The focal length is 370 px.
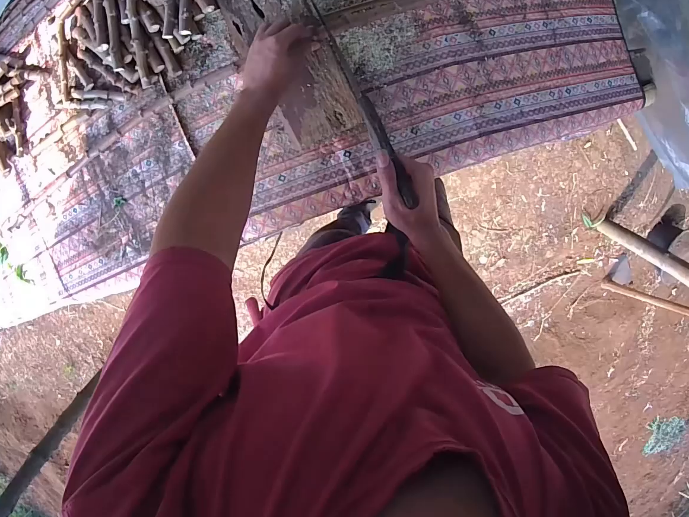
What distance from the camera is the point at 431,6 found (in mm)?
476

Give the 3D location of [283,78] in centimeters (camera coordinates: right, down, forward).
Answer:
(-7.8, -24.3, 44.6)

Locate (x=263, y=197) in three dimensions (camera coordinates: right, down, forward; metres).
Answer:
(-0.136, -0.103, 0.605)

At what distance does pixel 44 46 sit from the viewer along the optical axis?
46.5cm

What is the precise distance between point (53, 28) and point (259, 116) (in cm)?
53.9

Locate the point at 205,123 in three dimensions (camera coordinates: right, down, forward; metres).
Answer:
(-0.233, -0.228, 0.557)

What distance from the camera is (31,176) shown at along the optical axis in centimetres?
57.5

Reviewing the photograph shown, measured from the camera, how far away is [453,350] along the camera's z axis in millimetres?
354

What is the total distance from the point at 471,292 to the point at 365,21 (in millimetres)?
421

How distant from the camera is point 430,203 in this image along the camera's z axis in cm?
46.1

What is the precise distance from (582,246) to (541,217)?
30.2cm

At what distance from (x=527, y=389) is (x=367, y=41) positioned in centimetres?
53.1

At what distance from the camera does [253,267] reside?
4.638 ft

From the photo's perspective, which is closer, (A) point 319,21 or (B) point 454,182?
(A) point 319,21

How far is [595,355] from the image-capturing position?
5.023ft

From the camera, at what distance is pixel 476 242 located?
140.0 centimetres

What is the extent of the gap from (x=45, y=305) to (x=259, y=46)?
798 mm

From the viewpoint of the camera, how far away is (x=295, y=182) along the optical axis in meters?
0.597

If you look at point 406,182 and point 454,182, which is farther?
point 454,182

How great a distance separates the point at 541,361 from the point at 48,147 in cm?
201.4
